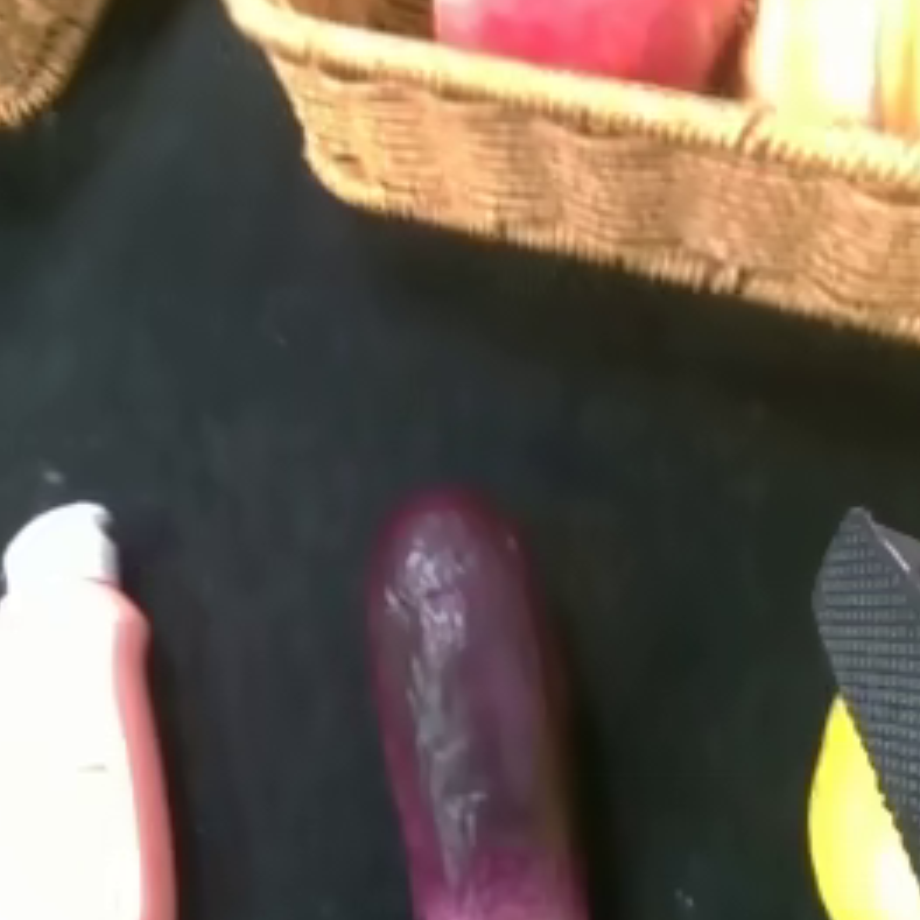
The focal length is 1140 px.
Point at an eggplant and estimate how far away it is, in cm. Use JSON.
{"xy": [456, 627], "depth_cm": 24.6}
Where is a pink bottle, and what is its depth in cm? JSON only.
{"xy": [61, 900], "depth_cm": 26.9}
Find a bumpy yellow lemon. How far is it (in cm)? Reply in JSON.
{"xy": [869, 886], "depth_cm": 20.7}
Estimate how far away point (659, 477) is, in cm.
27.6
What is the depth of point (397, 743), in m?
0.25
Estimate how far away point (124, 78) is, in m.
0.36
